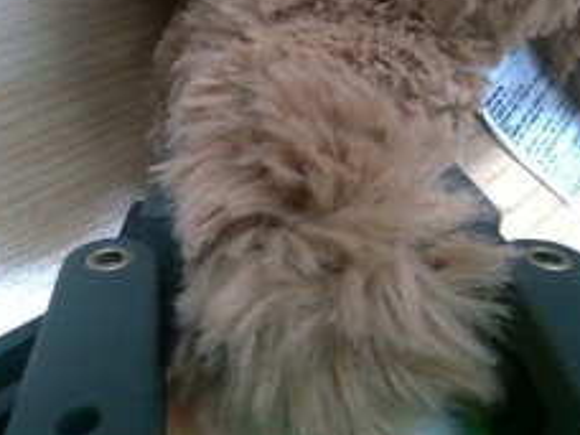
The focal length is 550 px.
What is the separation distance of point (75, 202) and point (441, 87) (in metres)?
0.07

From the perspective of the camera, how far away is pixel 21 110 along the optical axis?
11.6 cm

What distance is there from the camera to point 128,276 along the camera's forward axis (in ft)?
0.24

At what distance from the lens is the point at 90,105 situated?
0.12 meters

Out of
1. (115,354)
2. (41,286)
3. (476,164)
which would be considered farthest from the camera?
(476,164)

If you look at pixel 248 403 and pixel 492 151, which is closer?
pixel 248 403

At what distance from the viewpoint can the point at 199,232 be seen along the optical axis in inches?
2.79

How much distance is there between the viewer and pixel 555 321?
65 millimetres

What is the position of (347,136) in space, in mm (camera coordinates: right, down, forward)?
(8, -11, 74)

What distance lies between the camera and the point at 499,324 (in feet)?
0.23

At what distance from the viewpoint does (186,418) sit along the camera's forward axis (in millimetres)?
71

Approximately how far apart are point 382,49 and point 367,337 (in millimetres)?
42

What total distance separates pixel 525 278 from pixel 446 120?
0.083 ft

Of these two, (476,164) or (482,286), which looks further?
(476,164)

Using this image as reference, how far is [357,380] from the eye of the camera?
0.06 meters

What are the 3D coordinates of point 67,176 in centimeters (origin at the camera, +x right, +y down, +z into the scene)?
(-4.7, -0.9, 11.3)

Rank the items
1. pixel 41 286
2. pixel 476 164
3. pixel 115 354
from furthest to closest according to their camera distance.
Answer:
pixel 476 164
pixel 41 286
pixel 115 354

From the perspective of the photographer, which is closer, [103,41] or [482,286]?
[482,286]

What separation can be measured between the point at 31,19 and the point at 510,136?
0.12 metres

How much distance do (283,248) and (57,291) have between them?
0.03 metres

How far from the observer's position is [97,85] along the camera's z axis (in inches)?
4.81

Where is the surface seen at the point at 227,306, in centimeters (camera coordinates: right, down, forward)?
(-0.8, 1.1, 6.6)
